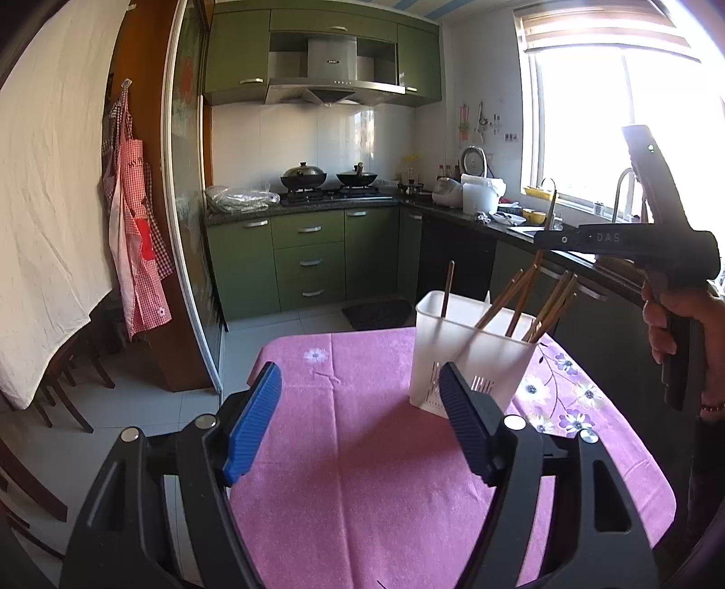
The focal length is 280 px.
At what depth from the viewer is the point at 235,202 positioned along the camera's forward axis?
1.52 meters

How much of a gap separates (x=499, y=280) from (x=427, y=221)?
626 mm

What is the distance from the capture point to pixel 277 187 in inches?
77.36

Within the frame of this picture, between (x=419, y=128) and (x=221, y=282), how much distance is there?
205.1 centimetres

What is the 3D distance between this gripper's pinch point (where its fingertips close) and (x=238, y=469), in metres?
0.07

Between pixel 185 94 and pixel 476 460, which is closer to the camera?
pixel 476 460

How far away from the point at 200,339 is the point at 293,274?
2.684ft

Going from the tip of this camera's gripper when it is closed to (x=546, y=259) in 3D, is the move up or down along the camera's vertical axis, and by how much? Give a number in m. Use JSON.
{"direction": "up", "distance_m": 0.178}

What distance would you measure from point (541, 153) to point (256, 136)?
2.02m

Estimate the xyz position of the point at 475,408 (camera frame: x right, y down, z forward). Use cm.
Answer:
(4.1, 4.0, 8.7)

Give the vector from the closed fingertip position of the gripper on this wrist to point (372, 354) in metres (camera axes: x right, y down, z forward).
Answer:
(0.024, 0.066, 0.358)

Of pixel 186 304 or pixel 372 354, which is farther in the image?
pixel 186 304

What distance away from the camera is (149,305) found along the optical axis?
88.6 centimetres

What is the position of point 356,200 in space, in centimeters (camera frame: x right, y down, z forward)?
(-1.6, -64.3, 176.4)

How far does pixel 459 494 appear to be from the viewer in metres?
0.24

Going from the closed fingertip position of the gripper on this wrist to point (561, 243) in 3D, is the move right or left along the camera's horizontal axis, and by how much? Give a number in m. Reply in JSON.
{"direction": "right", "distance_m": 0.183}

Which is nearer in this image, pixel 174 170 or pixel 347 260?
pixel 174 170

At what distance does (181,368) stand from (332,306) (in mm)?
1186

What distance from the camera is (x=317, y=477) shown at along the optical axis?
27.4 centimetres

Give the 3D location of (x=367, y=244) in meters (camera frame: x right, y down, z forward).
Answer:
(0.055, -0.361, 1.892)

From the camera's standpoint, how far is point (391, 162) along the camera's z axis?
2.25 m

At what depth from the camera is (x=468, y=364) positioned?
29.2 cm

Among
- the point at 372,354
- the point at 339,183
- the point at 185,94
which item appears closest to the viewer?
the point at 372,354

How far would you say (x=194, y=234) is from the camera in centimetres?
126.0

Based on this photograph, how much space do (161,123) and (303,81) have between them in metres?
1.04

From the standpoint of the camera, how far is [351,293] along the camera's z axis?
2029 mm

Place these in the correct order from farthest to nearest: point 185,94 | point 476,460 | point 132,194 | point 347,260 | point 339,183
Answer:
point 339,183 > point 347,260 > point 185,94 > point 132,194 > point 476,460
